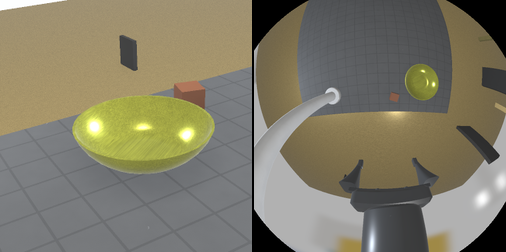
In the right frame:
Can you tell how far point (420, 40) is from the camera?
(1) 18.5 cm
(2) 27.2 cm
2
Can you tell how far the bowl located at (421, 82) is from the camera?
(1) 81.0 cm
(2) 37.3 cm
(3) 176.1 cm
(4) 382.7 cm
2
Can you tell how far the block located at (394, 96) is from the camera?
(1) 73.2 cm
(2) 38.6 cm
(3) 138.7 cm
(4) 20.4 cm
2
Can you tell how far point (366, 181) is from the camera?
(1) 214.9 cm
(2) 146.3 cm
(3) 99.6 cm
1
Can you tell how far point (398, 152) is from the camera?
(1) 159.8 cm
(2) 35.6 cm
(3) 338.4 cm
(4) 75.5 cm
1
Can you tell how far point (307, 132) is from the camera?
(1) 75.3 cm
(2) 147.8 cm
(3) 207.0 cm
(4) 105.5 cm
2
